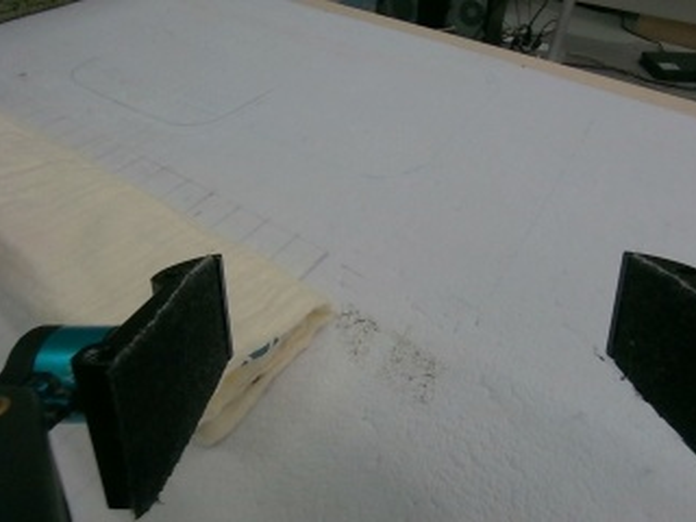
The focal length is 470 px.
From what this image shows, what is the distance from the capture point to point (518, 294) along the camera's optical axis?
0.21 m

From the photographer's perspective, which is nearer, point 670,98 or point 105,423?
point 105,423

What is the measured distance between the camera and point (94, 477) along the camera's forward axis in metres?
0.16

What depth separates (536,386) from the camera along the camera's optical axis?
179 millimetres

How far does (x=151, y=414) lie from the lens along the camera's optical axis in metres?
0.07

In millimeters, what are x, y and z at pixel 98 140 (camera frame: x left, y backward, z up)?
(152, -296, 74)

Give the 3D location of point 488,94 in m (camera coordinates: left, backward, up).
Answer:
(-0.103, -0.341, 0.122)

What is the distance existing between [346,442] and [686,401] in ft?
0.37

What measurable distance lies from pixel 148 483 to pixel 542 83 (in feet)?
1.23

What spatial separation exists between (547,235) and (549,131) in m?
0.11

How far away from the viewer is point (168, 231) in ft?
0.71

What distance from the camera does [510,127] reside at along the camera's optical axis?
30.9 cm

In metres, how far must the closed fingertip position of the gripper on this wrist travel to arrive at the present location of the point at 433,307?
0.10

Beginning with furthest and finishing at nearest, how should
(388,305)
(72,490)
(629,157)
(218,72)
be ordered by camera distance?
(218,72) → (629,157) → (388,305) → (72,490)

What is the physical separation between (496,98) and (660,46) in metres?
2.25

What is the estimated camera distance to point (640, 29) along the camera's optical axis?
2103 mm

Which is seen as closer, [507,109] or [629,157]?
[629,157]

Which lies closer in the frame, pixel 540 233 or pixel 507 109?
pixel 540 233

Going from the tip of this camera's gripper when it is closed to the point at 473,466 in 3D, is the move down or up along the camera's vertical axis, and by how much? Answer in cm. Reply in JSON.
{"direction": "down", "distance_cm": 6.3}

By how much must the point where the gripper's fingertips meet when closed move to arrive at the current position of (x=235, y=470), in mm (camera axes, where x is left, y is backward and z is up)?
(51, -46, -63)

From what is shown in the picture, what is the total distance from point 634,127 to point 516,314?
0.20 m

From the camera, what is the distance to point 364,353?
0.620 feet

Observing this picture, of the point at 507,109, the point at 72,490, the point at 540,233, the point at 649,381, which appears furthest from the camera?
the point at 507,109

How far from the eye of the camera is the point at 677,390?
0.08m

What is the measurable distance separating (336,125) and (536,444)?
0.22 metres

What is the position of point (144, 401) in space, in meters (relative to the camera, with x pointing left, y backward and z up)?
(0.029, -0.070, -0.020)

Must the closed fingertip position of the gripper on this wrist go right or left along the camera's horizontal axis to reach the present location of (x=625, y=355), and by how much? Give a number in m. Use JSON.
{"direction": "right", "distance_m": 0.042}
